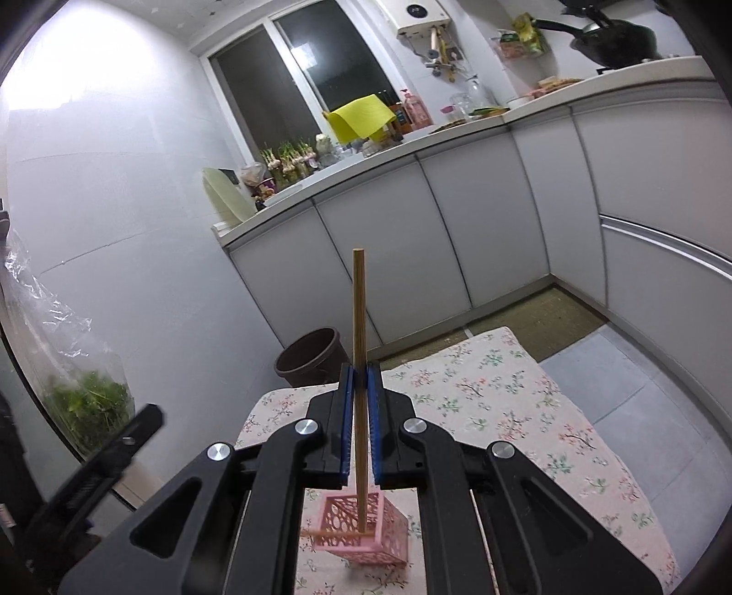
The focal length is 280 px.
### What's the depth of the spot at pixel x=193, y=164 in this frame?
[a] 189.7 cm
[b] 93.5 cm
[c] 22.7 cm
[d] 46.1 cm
b

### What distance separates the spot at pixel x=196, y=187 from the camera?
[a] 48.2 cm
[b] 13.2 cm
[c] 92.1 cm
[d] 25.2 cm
c

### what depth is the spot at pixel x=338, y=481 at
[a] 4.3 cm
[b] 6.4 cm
b

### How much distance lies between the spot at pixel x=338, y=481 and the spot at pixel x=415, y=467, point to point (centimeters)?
2.1 cm

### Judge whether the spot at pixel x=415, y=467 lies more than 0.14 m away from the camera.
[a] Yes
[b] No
b

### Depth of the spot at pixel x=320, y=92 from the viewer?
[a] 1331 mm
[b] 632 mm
a

